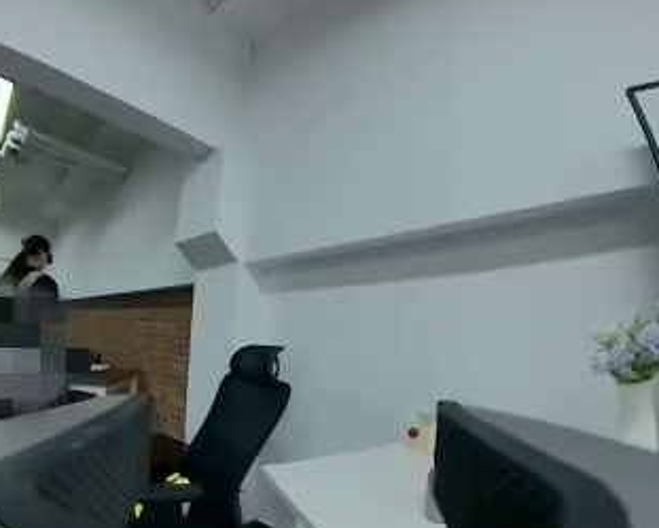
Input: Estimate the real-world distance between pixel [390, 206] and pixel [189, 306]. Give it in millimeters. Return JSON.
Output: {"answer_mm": 1766}
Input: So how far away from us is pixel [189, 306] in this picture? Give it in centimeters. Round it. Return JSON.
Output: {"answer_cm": 232}
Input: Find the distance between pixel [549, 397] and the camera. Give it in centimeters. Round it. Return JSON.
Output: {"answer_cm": 100}
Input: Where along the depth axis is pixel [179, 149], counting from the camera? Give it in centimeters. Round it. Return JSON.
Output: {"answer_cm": 182}
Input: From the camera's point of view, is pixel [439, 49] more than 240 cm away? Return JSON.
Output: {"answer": false}
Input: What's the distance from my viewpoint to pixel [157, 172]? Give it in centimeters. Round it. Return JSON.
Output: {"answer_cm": 281}
